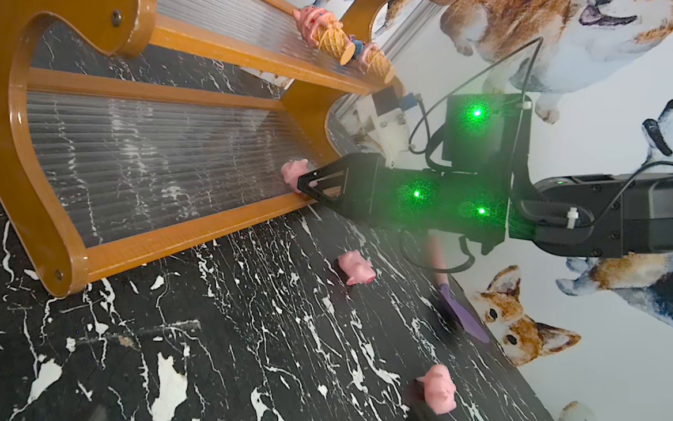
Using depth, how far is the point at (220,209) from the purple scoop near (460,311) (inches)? 17 inches
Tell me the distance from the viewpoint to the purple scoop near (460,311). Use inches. 25 inches
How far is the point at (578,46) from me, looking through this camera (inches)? 30 inches
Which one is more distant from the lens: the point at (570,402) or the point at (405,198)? the point at (570,402)
